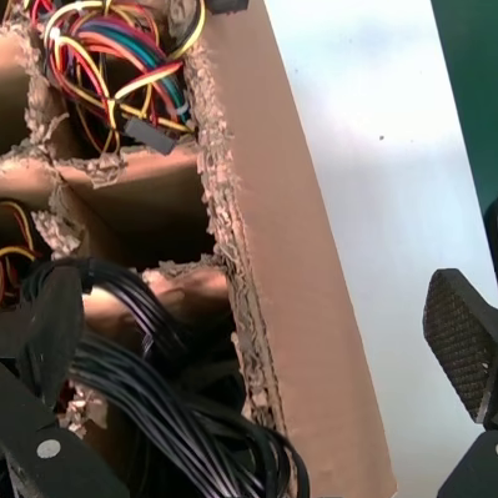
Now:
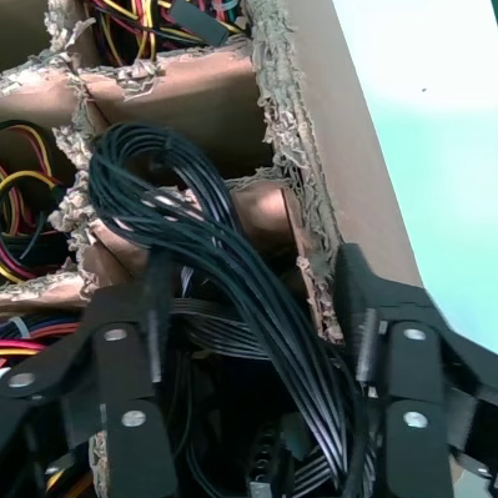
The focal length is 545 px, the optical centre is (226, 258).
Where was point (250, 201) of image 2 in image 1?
[195, 283]
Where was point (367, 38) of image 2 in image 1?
[329, 89]
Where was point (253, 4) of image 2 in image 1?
[199, 114]
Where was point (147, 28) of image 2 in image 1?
[112, 128]
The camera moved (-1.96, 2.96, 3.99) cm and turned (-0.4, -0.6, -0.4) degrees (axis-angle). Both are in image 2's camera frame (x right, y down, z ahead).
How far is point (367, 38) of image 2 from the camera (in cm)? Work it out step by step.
In image 1: (329, 89)
Lens distortion: small
Without the rotation = (329, 89) rotated by (0.4, 0.6, 0.4) degrees = (336, 85)
Shift in y = 85 - 38 = 47 px
Pixels from centre = 85 - 258 = -173 px
Depth = (focal length × move down - pixels from centre × move ahead) / shift = (545 × 2.96 - (-173) × 3.99) / 47 = (1613.2 - (-690.27)) / 47 = 2303.47 / 47 = 49.0 cm
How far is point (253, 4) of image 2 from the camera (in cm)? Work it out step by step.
In image 1: (199, 114)
Lens distortion: small
Without the rotation = (199, 114) rotated by (0.4, 0.6, 0.4) degrees = (206, 110)
Shift in y = 110 - 4 = 106 px
Pixels from centre = 110 - 258 = -148 px
Depth = (focal length × move down - pixels from centre × move ahead) / shift = (545 × 2.96 - (-148) × 3.99) / 106 = (1613.2 - (-590.52)) / 106 = 2203.72 / 106 = 20.8 cm
